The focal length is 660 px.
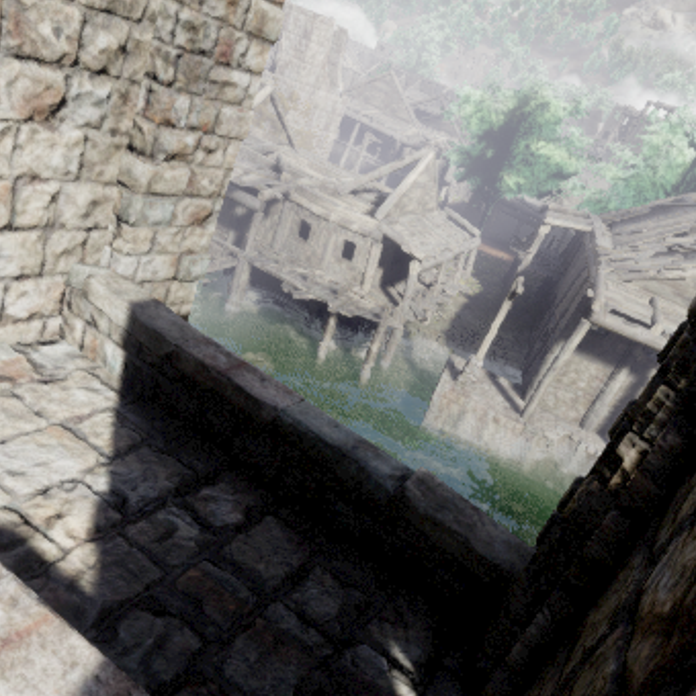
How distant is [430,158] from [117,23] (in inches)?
1057

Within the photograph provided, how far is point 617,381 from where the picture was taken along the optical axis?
26241 mm

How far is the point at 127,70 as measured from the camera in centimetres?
599

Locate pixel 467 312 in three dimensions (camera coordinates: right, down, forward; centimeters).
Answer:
(656, -185, 3640)

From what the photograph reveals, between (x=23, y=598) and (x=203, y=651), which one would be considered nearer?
(x=23, y=598)

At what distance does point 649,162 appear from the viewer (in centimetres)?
4201

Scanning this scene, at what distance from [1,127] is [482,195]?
146 feet

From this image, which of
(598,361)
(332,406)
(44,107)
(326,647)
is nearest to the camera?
(326,647)

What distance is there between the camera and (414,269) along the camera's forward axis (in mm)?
28827

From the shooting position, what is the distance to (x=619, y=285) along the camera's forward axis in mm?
25547

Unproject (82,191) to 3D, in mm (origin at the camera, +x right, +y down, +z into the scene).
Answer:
(-2485, -1443, 6240)

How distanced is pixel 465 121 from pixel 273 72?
1491 cm

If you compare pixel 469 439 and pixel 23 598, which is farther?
pixel 469 439

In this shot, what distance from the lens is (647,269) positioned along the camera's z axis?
25.2m

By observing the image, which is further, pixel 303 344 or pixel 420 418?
pixel 303 344

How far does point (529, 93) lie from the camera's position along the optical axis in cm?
4451

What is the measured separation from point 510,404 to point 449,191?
36861mm

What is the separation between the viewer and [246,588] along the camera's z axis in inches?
184

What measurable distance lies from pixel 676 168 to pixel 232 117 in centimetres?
4263

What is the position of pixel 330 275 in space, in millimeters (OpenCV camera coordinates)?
(-815, -3208, 30212)

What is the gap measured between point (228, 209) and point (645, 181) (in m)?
27.0

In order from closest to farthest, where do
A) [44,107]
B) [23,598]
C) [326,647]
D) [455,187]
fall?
1. [23,598]
2. [326,647]
3. [44,107]
4. [455,187]

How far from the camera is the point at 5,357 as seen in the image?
6.13 meters
